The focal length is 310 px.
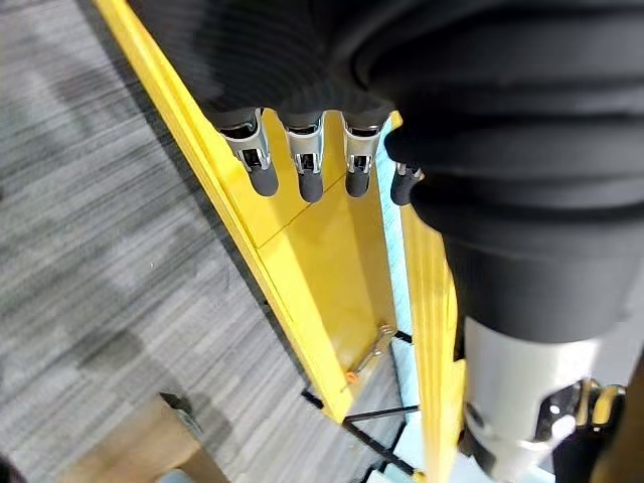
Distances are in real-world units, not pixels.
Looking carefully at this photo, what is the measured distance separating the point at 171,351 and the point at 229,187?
434 mm

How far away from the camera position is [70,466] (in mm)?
599

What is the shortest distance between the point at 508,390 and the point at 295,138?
0.13 metres

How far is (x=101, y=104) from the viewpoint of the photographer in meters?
0.54

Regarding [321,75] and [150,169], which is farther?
[150,169]

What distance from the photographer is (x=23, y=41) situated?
0.44 metres

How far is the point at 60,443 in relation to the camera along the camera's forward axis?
1.902ft

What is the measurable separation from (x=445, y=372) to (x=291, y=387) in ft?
2.59

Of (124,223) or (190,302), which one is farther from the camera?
(190,302)

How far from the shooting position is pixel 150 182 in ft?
2.04

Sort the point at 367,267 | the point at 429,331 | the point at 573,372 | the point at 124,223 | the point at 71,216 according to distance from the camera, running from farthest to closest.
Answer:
the point at 367,267 → the point at 124,223 → the point at 71,216 → the point at 429,331 → the point at 573,372

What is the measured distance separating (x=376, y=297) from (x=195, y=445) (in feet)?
2.08

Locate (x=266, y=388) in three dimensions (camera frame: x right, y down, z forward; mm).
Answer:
(-201, 417, 1015)

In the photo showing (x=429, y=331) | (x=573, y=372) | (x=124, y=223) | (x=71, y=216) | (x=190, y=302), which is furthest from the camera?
(x=190, y=302)

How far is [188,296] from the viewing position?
73.0 centimetres

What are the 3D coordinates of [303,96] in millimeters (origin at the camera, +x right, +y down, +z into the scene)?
(-7, -44, 85)

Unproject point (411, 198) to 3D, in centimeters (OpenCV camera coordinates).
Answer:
(1.9, -1.4, 7.2)

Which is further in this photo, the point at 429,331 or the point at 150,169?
the point at 150,169

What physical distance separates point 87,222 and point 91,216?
0.01 m

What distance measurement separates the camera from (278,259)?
64.4cm

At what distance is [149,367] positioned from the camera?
69.0 centimetres

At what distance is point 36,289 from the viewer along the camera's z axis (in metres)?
0.51
